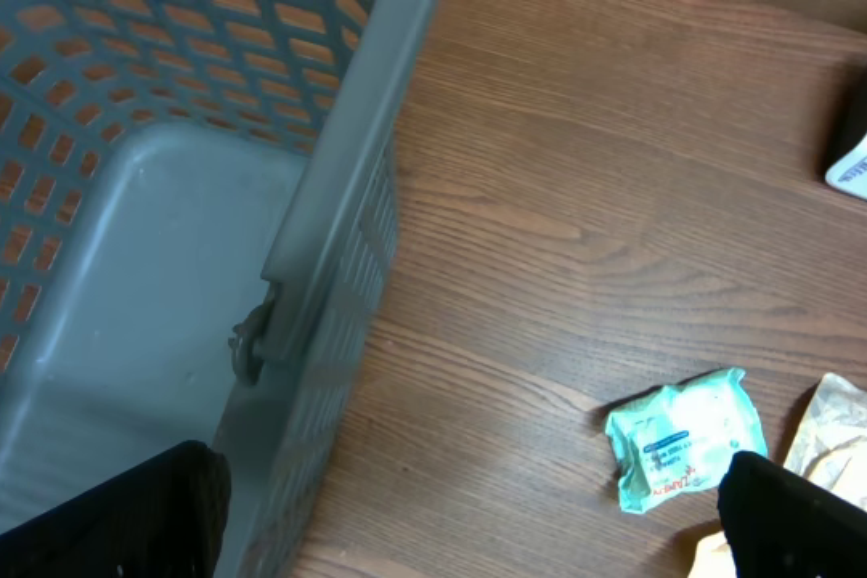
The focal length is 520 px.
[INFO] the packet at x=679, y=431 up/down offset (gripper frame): 7.0 in down.
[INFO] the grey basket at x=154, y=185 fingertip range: 15.9 in.
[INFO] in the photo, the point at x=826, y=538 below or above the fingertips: Below.
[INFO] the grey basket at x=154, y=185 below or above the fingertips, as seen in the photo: Above.
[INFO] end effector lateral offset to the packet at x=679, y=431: 5.9 in to the right.
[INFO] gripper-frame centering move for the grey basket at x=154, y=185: 9.5 in to the left, then 1.2 in down.
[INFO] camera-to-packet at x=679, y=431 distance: 14.4 in.
